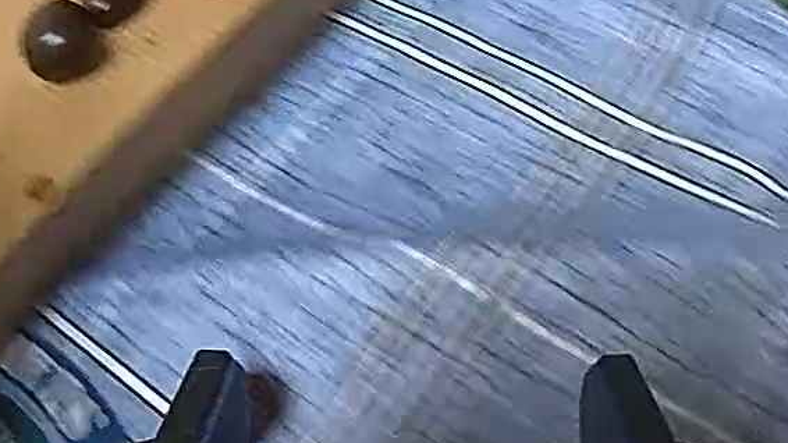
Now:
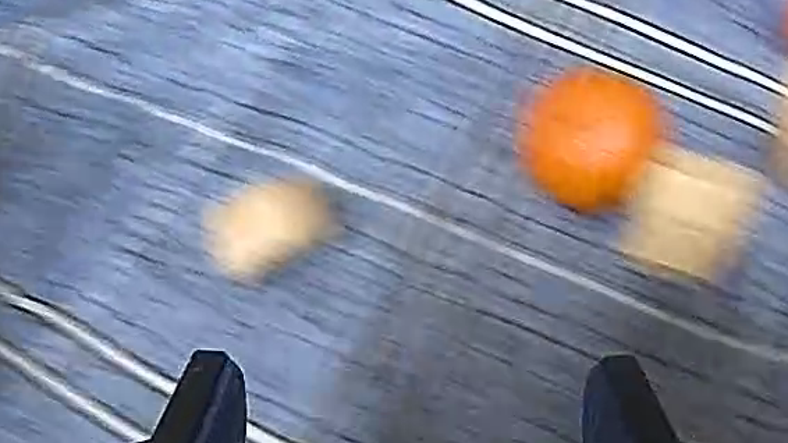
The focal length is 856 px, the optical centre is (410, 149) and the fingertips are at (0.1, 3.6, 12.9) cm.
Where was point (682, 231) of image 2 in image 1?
out of view
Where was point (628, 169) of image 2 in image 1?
out of view
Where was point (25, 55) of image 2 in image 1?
[496, 295]
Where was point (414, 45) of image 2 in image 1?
out of view
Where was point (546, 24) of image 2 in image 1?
out of view
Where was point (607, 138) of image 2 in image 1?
out of view
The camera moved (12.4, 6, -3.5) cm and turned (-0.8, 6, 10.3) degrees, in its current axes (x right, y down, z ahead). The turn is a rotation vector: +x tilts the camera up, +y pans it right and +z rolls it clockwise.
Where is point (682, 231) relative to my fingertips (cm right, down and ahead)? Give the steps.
In image 1: out of view, so can't triangulate
Depth by eye ~ 18.8 cm
Right of the camera ~ 6.2 cm
Down from the camera ~ 1.9 cm
From the fingertips = (right, down, depth) - fingertips = (6.2, 1.9, 18.8) - (0.1, 3.6, 12.9) = (6.1, -1.7, 5.9) cm
Would closing now pinch that exact spot? no
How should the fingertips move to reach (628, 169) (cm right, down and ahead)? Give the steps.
In image 1: out of view, so can't triangulate
Depth by eye ~ 20.0 cm
Right of the camera = (x - centre x) * depth / focal length = (628 - 410) * 20.0 / 856 = 5.1 cm
Down from the camera = (y - centre y) * depth / focal length = (169 - 149) * 20.0 / 856 = 0.5 cm
From the fingertips = (right, down, depth) - fingertips = (5.1, 0.5, 20.0) - (0.1, 3.6, 12.9) = (5.0, -3.1, 7.1) cm
Would closing now pinch that exact spot? no
